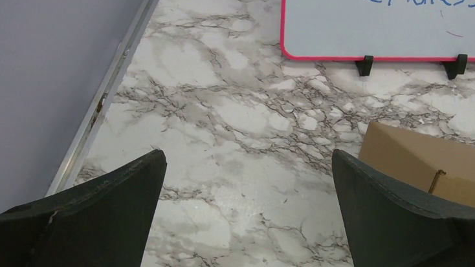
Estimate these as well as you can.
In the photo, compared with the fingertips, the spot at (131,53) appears higher.
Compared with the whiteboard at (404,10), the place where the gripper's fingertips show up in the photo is lower.
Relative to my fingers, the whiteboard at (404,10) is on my right.
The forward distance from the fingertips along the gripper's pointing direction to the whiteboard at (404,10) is 29.8 cm.
